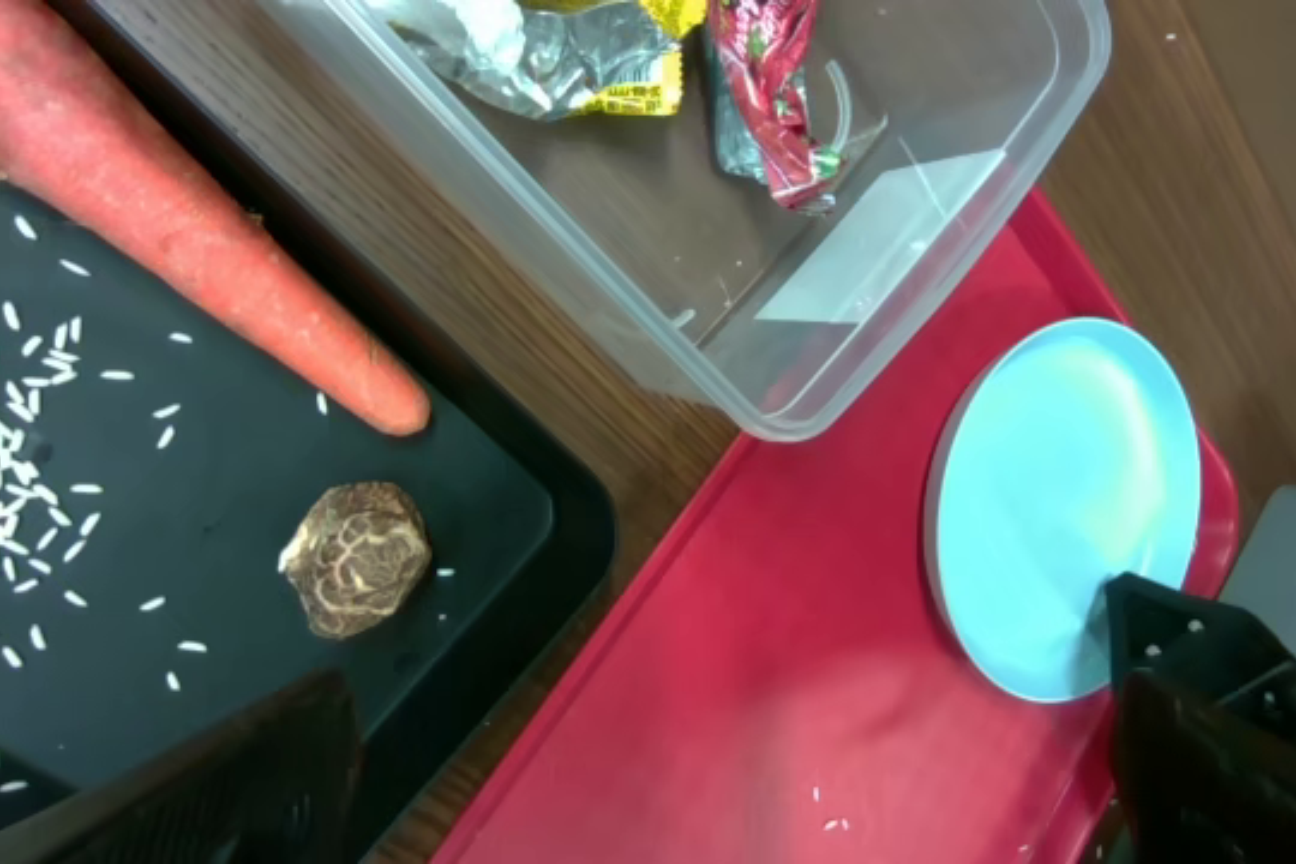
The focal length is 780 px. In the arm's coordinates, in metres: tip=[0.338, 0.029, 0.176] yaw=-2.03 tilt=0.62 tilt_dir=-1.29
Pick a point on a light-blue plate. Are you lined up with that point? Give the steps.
Light-blue plate: at (1062, 493)
Going straight down, the gripper lands at: (477, 505)
Gap right in the image ≈ 0.283 m
Gap up in the image ≈ -0.011 m
Image right, in the arm's axes = (cos(yaw), sin(yaw)) = (cos(-2.03), sin(-2.03)) = (-0.443, -0.896)
Image up, in the arm's axes = (-sin(yaw), cos(yaw)) = (0.896, -0.443)
Move = gap right × image right + gap up × image up = 0.283 × (-0.443, -0.896) + (-0.011) × (0.896, -0.443) = (-0.135, -0.249) m
Goal = tip + move = (0.338, 0.029) + (-0.135, -0.249) = (0.203, -0.220) m
Distance to move = √((-0.135)² + (-0.249)²) = 0.283 m
Lined up (within 0.02 m)? 0.283 ≥ 0.02, so no
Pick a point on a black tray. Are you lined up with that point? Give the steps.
Black tray: at (202, 502)
Going straight down, the gripper lands at: (477, 505)
Gap right in the image ≈ -0.077 m
Gap up in the image ≈ 0.005 m
Image right, in the arm's axes = (cos(yaw), sin(yaw)) = (cos(-2.03), sin(-2.03)) = (-0.443, -0.896)
Image up, in the arm's axes = (-sin(yaw), cos(yaw)) = (0.896, -0.443)
Move = gap right × image right + gap up × image up = -0.077 × (-0.443, -0.896) + 0.005 × (0.896, -0.443) = (0.039, 0.067) m
Goal = tip + move = (0.338, 0.029) + (0.039, 0.067) = (0.377, 0.096) m
Distance to move = √(0.039² + 0.067²) = 0.078 m
Lined up (within 0.02 m)? 0.078 ≥ 0.02, so no
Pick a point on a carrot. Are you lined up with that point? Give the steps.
Carrot: at (70, 140)
Going straight down, the gripper lands at: (477, 505)
Gap right in the image ≈ -0.095 m
Gap up in the image ≈ 0.096 m
Image right, in the arm's axes = (cos(yaw), sin(yaw)) = (cos(-2.03), sin(-2.03)) = (-0.443, -0.896)
Image up, in the arm's axes = (-sin(yaw), cos(yaw)) = (0.896, -0.443)
Move = gap right × image right + gap up × image up = -0.095 × (-0.443, -0.896) + 0.096 × (0.896, -0.443) = (0.128, 0.043) m
Goal = tip + move = (0.338, 0.029) + (0.128, 0.043) = (0.466, 0.072) m
Distance to move = √(0.128² + 0.043²) = 0.135 m
Lined up (within 0.02 m)? 0.135 ≥ 0.02, so no
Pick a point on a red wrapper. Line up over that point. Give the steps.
Red wrapper: at (800, 166)
Going straight down, the gripper lands at: (477, 505)
Gap right in the image ≈ 0.108 m
Gap up in the image ≈ 0.120 m
Image right, in the arm's axes = (cos(yaw), sin(yaw)) = (cos(-2.03), sin(-2.03)) = (-0.443, -0.896)
Image up, in the arm's axes = (-sin(yaw), cos(yaw)) = (0.896, -0.443)
Move = gap right × image right + gap up × image up = 0.108 × (-0.443, -0.896) + 0.120 × (0.896, -0.443) = (0.060, -0.150) m
Goal = tip + move = (0.338, 0.029) + (0.060, -0.150) = (0.398, -0.121) m
Distance to move = √(0.060² + (-0.150)²) = 0.162 m
Lined up before the move (within 0.02 m)? 0.162 ≥ 0.02, so no
